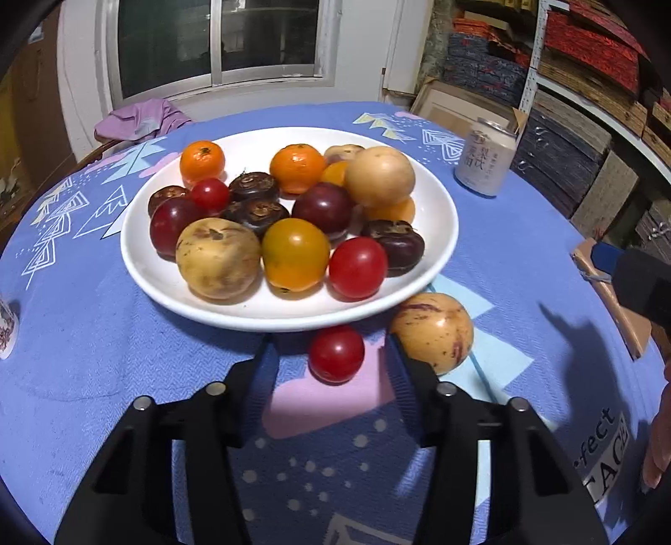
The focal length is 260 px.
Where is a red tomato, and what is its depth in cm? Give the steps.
Position in the image: (336, 349)
Edges: (308, 354), (364, 354)
Apparent span = 364 - 308 = 56 px
Real span: about 2.5 cm
Distance = focal length * real span / apparent span = 260 * 2.5 / 56 = 11.6 cm
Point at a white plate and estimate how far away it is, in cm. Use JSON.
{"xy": [250, 152], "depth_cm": 24.6}
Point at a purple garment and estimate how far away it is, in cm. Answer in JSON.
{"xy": [141, 122], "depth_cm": 61.0}
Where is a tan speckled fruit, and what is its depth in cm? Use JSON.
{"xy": [432, 326], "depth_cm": 10.8}
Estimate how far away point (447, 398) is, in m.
0.070
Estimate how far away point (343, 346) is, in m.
0.110
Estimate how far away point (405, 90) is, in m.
1.165
